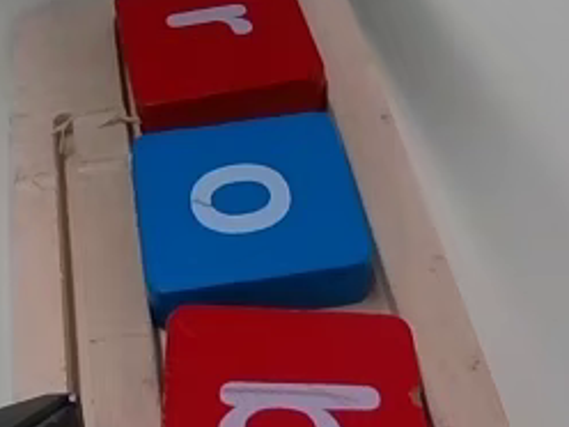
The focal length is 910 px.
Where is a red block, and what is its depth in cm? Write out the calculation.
Position in the image: (219, 49)
Endpoints: (124, 63), (310, 36)
Apparent size = √((310 − 124)² + (63 − 36)²) = 188 px
True size ≈ 2.8 cm
Distance from the camera = focal length × true size ÷ apparent size = 910 × 2.8 ÷ 188 = 13.6 cm
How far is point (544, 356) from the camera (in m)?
0.128
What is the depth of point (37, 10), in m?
0.156
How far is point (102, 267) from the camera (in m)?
0.123
